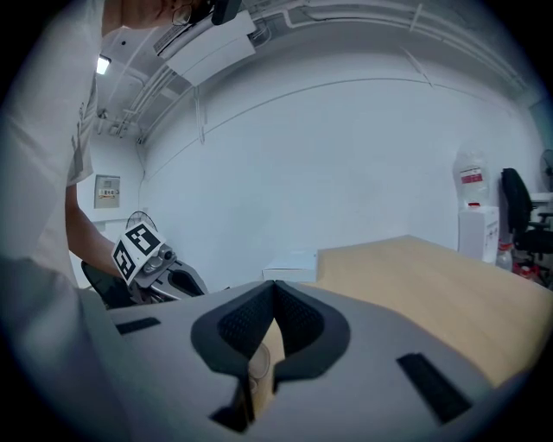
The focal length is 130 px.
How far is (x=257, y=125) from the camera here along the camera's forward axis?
1005 mm

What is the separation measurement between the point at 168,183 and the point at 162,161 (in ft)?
1.49

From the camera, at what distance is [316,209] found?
909 millimetres

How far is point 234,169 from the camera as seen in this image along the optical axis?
43.37 inches

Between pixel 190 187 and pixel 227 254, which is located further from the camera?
pixel 190 187

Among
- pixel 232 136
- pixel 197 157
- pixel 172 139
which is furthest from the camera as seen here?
pixel 172 139

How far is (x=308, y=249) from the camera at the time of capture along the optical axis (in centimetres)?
94.9

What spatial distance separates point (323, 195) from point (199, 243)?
1337 millimetres

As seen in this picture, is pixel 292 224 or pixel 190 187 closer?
pixel 292 224

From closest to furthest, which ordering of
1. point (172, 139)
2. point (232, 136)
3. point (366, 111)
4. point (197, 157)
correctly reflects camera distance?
point (366, 111) → point (232, 136) → point (197, 157) → point (172, 139)

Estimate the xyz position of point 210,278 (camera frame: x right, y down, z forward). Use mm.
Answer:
(-752, 688, 1306)

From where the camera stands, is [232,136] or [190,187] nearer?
[232,136]

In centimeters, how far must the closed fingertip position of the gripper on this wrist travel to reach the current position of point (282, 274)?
48.7

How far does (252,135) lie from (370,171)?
3.217 ft

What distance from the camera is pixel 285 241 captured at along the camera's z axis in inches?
39.37

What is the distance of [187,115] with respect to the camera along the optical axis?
1297 mm

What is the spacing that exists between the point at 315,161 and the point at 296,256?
2.226ft

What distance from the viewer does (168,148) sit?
1.45 m

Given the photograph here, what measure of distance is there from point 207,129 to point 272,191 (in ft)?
3.54

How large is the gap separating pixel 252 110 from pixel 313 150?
0.72m

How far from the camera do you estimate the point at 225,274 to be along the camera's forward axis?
1.23 metres

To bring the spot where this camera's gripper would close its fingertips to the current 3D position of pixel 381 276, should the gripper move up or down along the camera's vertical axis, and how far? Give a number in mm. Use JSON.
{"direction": "down", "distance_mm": 173}

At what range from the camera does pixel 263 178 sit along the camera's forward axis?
1.02m

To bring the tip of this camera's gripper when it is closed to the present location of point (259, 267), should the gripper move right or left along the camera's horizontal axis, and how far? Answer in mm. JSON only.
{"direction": "left", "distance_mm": 144}

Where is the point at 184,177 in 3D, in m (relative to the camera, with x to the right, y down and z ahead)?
(-1.104, -0.481, 1.333)

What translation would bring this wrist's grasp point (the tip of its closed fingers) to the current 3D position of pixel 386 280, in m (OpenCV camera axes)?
(0.399, 0.174, 0.253)

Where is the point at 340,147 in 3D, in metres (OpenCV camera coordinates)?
(0.459, -0.508, 0.819)
